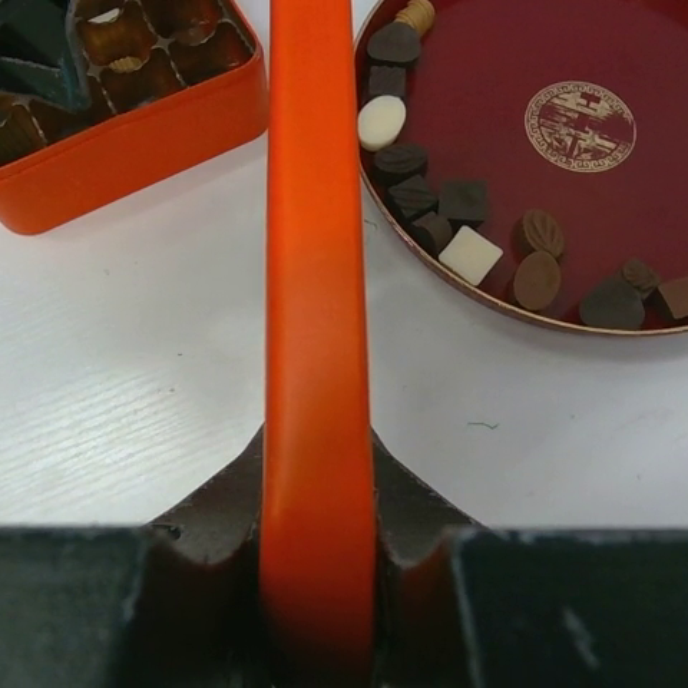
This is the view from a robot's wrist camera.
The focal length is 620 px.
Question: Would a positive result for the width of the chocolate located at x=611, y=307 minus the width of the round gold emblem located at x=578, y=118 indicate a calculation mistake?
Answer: yes

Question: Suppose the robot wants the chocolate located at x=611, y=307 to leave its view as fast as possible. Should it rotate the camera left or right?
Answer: left

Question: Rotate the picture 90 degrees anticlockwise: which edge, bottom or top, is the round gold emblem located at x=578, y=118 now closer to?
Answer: top

